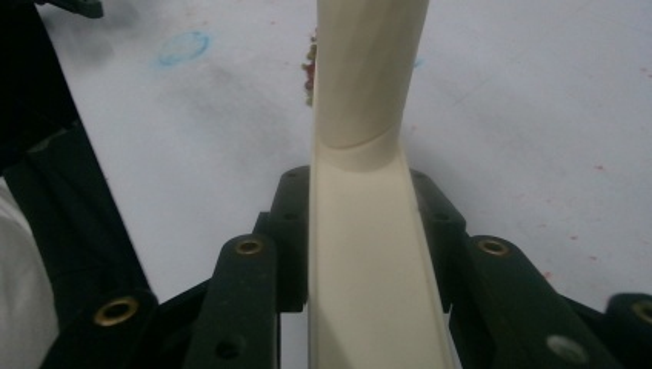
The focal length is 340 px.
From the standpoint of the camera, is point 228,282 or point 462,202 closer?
point 228,282

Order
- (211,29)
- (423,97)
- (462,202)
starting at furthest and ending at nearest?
(211,29), (423,97), (462,202)

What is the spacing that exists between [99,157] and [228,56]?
13.0 centimetres

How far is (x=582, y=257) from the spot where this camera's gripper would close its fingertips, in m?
0.127

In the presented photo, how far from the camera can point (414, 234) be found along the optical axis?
80mm

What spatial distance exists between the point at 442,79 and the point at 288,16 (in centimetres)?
15.4

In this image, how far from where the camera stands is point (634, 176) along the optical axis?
175 millimetres

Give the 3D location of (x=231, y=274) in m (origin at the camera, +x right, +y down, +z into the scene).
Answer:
(-0.018, 0.017, 0.063)

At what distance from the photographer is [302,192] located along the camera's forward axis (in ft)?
0.304

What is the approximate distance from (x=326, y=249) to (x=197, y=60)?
10.61 inches

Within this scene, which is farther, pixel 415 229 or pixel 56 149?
pixel 56 149

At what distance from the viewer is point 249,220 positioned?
0.658 ft

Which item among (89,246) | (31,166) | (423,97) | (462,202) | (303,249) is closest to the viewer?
(303,249)

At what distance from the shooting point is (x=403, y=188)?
0.295 feet

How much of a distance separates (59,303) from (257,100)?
220mm

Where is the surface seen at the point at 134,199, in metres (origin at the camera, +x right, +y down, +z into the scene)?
(-0.129, 0.010, 0.225)

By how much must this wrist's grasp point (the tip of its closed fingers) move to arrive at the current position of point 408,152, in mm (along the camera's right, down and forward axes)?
(42, -26, 93)

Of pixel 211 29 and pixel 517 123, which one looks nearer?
pixel 517 123

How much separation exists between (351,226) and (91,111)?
0.295 metres

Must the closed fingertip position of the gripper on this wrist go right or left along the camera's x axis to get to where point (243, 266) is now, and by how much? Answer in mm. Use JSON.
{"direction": "left", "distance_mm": 25}

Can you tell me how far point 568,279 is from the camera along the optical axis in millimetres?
156

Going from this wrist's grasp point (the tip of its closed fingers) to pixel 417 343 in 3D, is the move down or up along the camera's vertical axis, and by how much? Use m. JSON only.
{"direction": "down", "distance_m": 0.024}

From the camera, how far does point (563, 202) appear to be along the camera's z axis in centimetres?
17.4

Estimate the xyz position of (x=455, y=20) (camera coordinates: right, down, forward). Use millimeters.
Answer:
(101, -127, 258)

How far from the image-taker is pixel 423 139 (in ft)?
0.685

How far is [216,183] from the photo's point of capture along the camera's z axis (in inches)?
8.62

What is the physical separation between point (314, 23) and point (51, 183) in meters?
0.293
